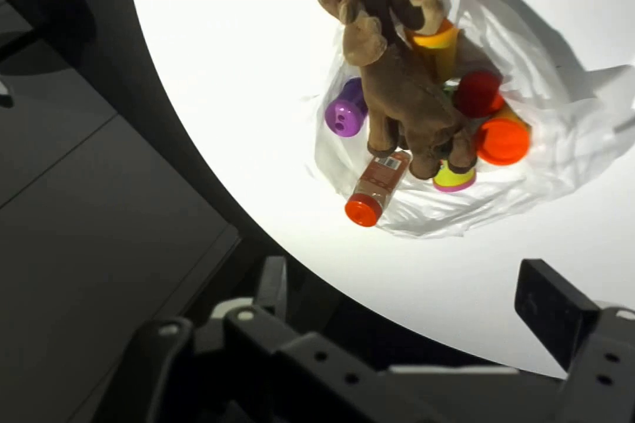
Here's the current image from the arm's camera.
Would the yellow tub at (438, 53) sit on the right once the photo is rotated through 180 degrees?
=> No.
If the robot shifts sideways to the camera's right, does it go toward or away from the red tub at (478, 94)?
=> Toward.
